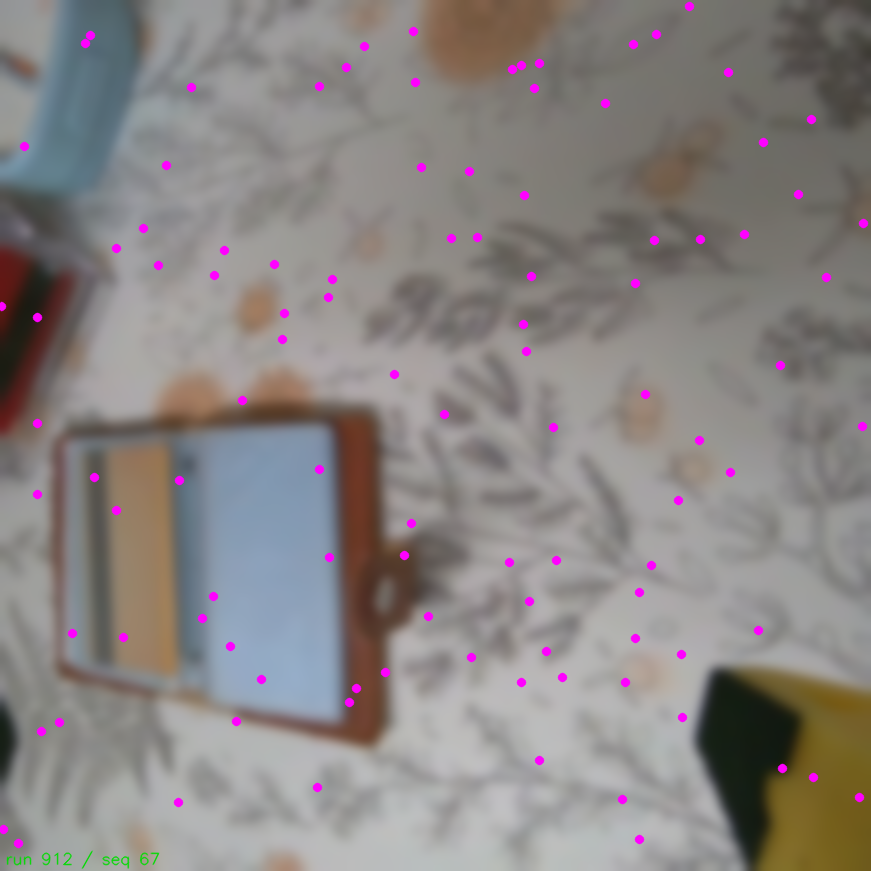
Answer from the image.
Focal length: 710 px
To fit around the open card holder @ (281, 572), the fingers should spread 4 in.
